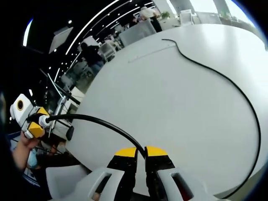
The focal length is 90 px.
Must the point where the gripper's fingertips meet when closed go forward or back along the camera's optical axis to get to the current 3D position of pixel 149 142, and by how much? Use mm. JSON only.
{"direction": "forward", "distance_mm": 55}

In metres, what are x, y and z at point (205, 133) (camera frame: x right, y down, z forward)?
(0.127, 0.055, 0.125)

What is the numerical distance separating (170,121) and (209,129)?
8.7 cm

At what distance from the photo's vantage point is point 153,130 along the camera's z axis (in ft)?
0.625

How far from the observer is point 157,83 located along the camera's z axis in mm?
270

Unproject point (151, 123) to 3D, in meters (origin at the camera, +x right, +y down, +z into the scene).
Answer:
(0.030, 0.046, 0.204)

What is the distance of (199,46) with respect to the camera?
26.2cm

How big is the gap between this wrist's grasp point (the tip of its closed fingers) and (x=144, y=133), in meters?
0.073

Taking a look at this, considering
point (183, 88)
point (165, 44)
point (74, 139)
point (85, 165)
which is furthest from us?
point (165, 44)

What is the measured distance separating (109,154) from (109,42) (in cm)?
315.7

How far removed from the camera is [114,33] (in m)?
3.225

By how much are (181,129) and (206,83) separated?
138 mm

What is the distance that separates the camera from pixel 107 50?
2.407 meters

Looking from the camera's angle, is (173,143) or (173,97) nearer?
(173,143)

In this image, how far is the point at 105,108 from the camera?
349 mm

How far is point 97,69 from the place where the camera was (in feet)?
8.548

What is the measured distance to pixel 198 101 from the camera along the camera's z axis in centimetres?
16.7

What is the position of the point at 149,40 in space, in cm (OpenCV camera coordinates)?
(10.4, -57.1, 64.0)

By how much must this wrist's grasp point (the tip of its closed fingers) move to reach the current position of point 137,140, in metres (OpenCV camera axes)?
(-0.006, 0.024, 0.072)

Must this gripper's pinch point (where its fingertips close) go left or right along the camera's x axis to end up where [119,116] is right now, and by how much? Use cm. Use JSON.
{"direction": "left", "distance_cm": 6.3}

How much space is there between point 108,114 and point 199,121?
0.289 metres

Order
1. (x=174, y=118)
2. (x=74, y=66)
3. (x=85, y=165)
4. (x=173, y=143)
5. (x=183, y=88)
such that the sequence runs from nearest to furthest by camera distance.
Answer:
(x=173, y=143), (x=174, y=118), (x=183, y=88), (x=85, y=165), (x=74, y=66)

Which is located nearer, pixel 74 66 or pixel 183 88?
pixel 183 88

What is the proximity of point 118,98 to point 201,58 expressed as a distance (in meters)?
0.351

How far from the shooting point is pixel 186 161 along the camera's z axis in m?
0.116

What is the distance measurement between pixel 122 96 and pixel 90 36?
6.183 metres

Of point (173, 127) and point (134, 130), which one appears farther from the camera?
point (134, 130)
